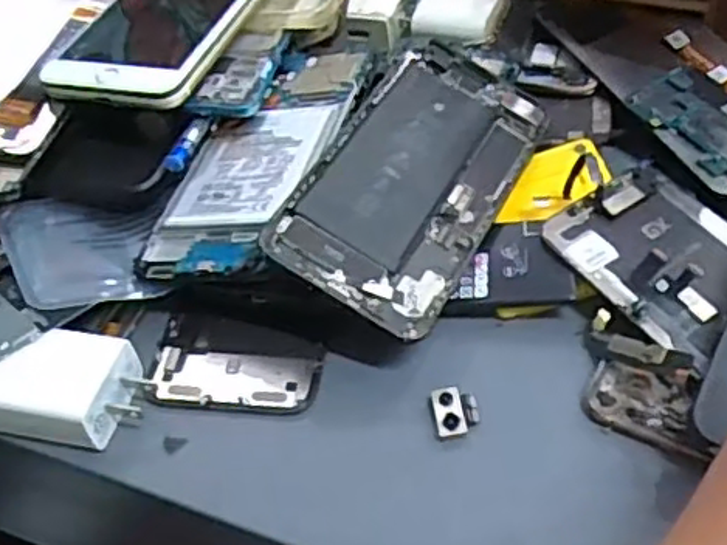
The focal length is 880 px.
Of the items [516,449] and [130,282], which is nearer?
[516,449]

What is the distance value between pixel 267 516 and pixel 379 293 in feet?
0.31

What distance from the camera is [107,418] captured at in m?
0.34

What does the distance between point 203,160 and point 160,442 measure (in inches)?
5.26

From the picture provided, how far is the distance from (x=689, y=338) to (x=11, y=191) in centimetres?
29.3

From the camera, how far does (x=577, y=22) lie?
0.47 metres

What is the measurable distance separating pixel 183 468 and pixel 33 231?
13.2 cm

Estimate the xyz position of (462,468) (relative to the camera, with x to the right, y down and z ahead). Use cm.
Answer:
(3.7, 7.3, 32.3)

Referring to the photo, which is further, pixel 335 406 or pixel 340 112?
pixel 340 112

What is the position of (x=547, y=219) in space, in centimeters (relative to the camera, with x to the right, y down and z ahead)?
(7.9, -2.3, 37.3)

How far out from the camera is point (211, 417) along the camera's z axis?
348 millimetres

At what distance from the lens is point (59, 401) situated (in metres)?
0.33

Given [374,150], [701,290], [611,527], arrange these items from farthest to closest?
[374,150] → [701,290] → [611,527]

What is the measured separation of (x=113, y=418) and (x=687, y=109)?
289 millimetres

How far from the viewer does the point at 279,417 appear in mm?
344

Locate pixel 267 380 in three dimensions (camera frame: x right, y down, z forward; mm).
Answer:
(-39, 43, 354)

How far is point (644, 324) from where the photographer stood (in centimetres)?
33.7

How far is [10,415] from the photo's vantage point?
1.101 feet

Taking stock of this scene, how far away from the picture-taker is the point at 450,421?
33.0 cm

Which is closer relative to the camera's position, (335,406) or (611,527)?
(611,527)

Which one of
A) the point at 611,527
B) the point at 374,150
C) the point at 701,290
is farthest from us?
the point at 374,150

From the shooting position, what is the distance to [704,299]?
0.34 metres

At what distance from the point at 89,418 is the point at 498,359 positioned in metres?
0.16
